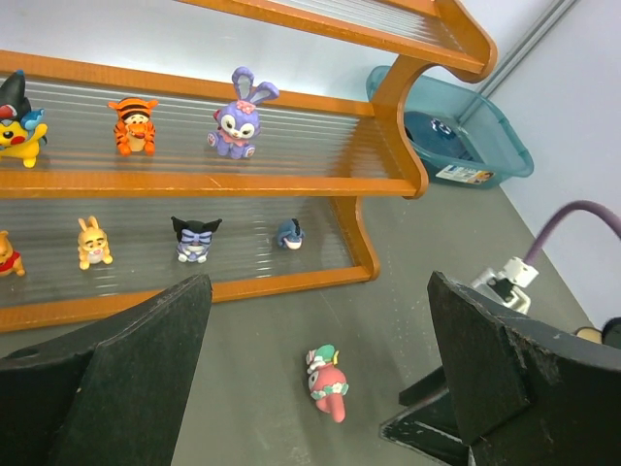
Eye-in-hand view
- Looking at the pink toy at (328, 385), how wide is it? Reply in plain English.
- Width-wise, the pink toy at (328, 385) comes in at 3.9 centimeters.
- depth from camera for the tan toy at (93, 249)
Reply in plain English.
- From the lens, the tan toy at (93, 249) is about 36.1 centimeters away.
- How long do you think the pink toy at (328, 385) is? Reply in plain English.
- Lengthwise, the pink toy at (328, 385) comes in at around 7.5 centimeters.
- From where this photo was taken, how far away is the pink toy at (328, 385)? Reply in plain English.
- Along the camera's viewing axis, the pink toy at (328, 385) is 38.8 centimeters out.
